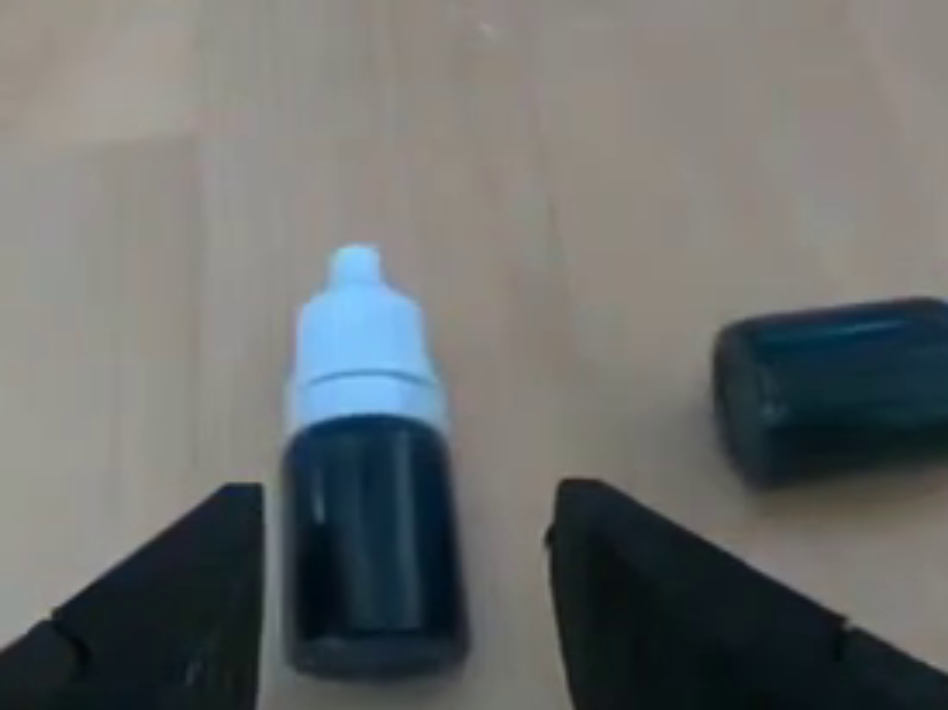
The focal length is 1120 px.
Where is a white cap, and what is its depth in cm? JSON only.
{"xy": [360, 322], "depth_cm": 12.2}
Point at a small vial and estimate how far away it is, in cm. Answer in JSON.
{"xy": [377, 577], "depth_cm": 10.8}
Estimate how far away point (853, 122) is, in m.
0.15
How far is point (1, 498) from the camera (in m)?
0.13
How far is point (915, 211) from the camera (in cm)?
14.0
